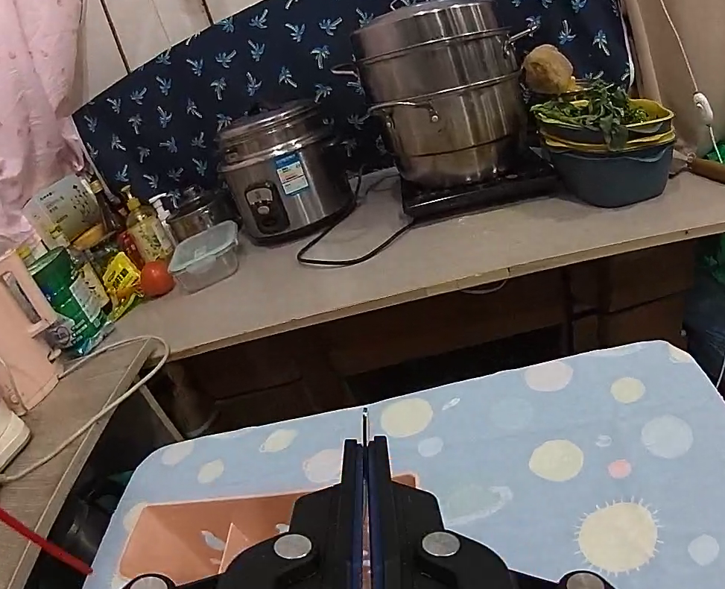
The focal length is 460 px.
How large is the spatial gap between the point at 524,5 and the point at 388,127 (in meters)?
0.525

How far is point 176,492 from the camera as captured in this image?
46.7 centimetres

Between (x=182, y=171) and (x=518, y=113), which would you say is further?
(x=182, y=171)

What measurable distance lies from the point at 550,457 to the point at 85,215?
1.235 meters

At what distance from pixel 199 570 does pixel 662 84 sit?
3.897 feet

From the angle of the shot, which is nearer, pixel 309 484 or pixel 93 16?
pixel 309 484

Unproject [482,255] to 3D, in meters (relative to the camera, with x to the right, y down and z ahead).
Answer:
(0.170, -0.057, 0.643)

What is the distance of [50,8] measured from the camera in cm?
85.7

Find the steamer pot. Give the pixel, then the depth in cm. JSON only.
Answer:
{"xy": [437, 92], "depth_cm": 68.6}

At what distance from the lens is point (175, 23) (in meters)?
1.041

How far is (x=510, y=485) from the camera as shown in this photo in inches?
13.63

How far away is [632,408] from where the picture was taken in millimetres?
364

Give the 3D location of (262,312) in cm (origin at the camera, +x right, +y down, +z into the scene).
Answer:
(-15.4, 2.7, 70.2)

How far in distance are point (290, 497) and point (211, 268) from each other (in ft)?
2.279

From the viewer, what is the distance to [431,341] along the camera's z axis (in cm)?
78.2

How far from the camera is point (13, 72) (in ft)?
2.616

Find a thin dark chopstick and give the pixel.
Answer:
(366, 423)

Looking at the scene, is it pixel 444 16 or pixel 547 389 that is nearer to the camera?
pixel 547 389

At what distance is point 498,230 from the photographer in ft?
2.291
